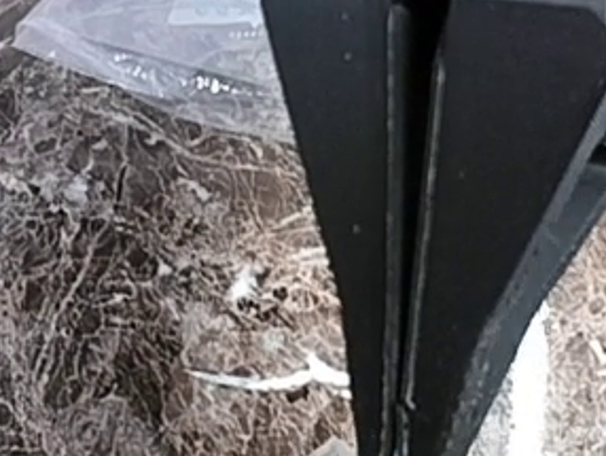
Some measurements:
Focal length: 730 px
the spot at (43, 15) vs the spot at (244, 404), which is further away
spot at (43, 15)
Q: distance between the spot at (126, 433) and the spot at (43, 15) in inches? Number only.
7.3
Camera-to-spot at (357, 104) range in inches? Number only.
3.3
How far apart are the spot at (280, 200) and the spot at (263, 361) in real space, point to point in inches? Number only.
2.7
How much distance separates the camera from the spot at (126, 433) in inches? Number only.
9.7
